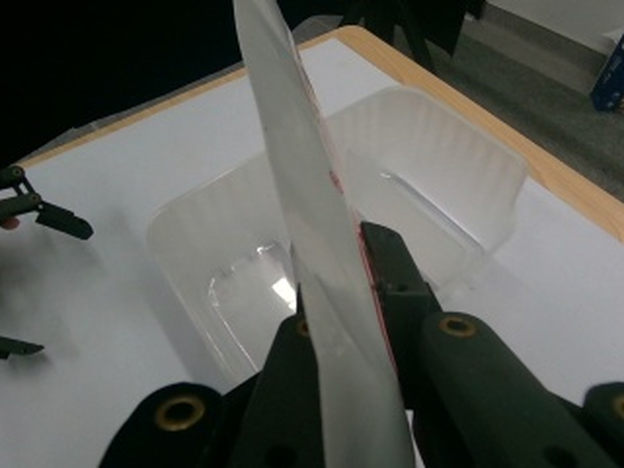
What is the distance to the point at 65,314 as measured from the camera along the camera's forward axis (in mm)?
336

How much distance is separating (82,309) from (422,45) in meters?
1.280

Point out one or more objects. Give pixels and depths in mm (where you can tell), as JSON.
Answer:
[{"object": "container", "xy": [426, 194], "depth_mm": 378}, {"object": "bag", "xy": [318, 244]}]

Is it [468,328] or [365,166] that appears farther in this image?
[365,166]

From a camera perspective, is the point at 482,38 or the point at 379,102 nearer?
the point at 379,102

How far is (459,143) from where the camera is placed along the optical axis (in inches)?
12.56

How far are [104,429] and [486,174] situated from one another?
12.73 inches

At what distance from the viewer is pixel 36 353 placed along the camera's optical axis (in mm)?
320

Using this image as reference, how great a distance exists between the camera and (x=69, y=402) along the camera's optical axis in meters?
0.298

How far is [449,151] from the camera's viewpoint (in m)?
0.331

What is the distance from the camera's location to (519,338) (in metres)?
0.306

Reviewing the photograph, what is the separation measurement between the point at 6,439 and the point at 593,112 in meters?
1.647

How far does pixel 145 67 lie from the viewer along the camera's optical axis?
0.607 meters

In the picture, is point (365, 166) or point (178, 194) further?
point (178, 194)

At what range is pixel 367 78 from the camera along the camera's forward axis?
487 mm

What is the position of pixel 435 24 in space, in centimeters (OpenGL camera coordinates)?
(37.7, 63.8, -127.5)

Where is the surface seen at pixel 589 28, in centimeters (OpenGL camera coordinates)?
(94.2, 69.7, -140.3)

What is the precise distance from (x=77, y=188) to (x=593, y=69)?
1678 millimetres
